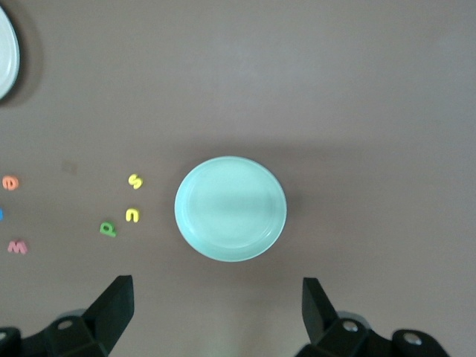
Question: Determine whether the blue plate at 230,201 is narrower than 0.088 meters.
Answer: Nope.

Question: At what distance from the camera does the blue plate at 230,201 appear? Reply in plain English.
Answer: I'd estimate 0.530 meters.

